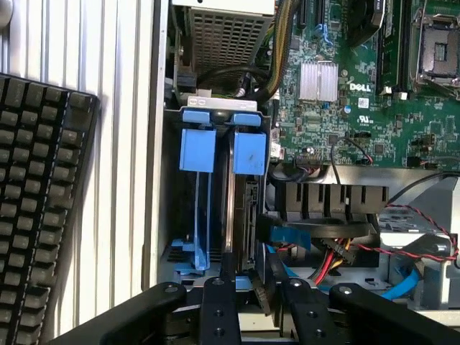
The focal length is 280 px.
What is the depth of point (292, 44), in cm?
32.3
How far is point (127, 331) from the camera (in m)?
0.081
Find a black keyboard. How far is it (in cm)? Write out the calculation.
Location: (36, 216)
Edges: (48, 85), (48, 301)
Span in pixels = 301 − 85 = 216 px
Physical span ≈ 23.1 cm
Distance = focal length × physical span ÷ span in pixels = 280 × 23.1 ÷ 216 = 29.9 cm
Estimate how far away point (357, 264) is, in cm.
25.2
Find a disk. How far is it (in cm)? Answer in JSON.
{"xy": [241, 208], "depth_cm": 19.1}
